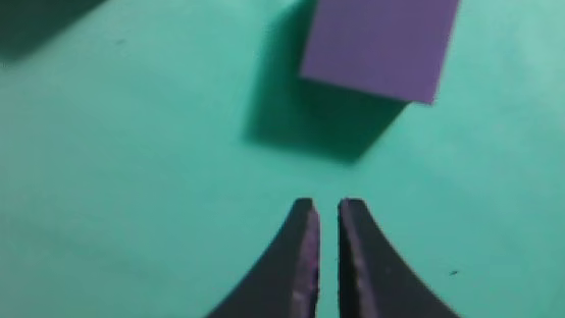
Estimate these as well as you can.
The purple cube block seen at (x=384, y=20) is how far from the camera? Report lengths in centimetres.
about 19.1 centimeters

How should I move, left or right, to get my gripper in line with the purple cube block seen at (x=384, y=20)?
right

